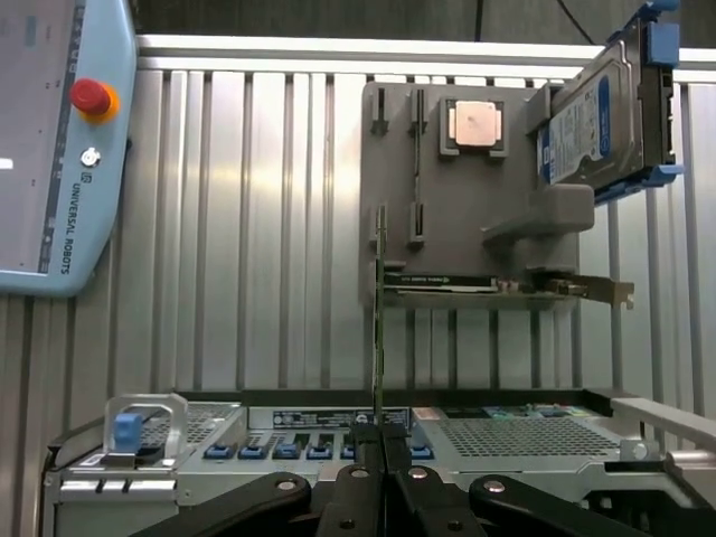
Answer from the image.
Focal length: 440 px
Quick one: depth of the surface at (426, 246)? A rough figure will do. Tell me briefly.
Approximately 41 centimeters.

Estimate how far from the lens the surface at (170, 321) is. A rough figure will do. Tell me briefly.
41 centimeters.

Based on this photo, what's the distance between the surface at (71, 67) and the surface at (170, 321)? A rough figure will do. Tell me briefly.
Straight line: 25 centimeters.

